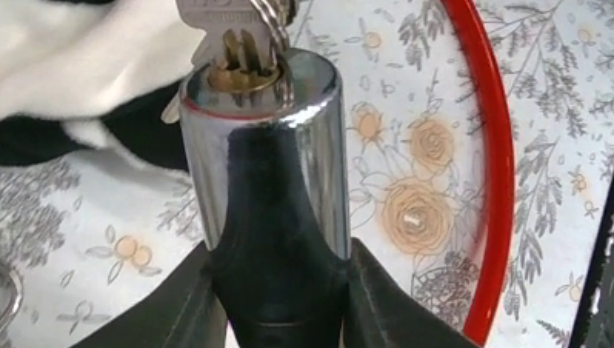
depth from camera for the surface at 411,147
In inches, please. I'd estimate 13.9 inches.
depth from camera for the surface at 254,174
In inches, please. I'd estimate 3.9 inches.
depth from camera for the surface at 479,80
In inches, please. I'd estimate 14.7 inches.
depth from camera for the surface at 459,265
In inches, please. I'd estimate 13.7 inches.
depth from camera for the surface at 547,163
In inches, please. I'd estimate 15.0 inches.
